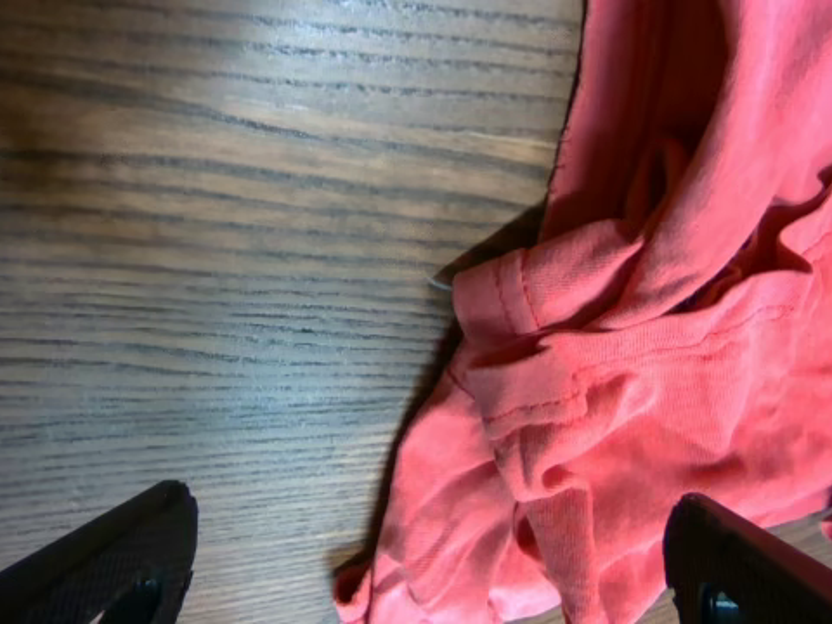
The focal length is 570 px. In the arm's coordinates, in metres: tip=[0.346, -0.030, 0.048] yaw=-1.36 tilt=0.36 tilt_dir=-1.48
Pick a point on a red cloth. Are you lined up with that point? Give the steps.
Red cloth: pixel (697, 354)
Spot straight below the gripper: (351, 341)
Offset right in the image ≈ 0.080 m
Offset up in the image ≈ -0.002 m
Image right, in the arm's axes = (cos(yaw), sin(yaw)) = (cos(-1.36), sin(-1.36)) = (0.209, -0.978)
Image up, in the arm's axes = (-sin(yaw), cos(yaw)) = (0.978, 0.209)
Move = offset right · image right + offset up · image up = 0.080 · (0.209, -0.978) + (-0.002) · (0.978, 0.209) = (0.015, -0.079) m
New position = tip + move = (0.346, -0.030) + (0.015, -0.079) = (0.361, -0.109) m
Length of the move = √(0.015² + (-0.079)²) = 0.080 m
Lined up (within 0.02 m)? 0.080 ≥ 0.02, so no
